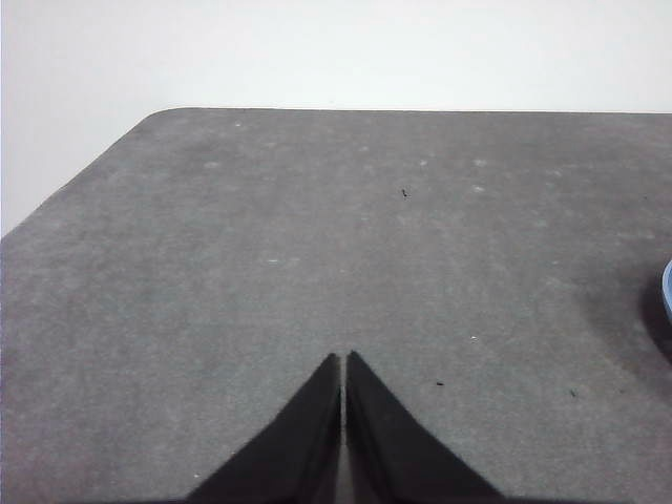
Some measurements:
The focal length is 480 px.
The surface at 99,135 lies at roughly 71.9 centimeters from the camera.
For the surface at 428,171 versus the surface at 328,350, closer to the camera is the surface at 328,350.
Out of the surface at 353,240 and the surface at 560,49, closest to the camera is the surface at 353,240.
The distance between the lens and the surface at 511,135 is 61.5 centimeters.
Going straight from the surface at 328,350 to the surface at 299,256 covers 10.5 centimeters.
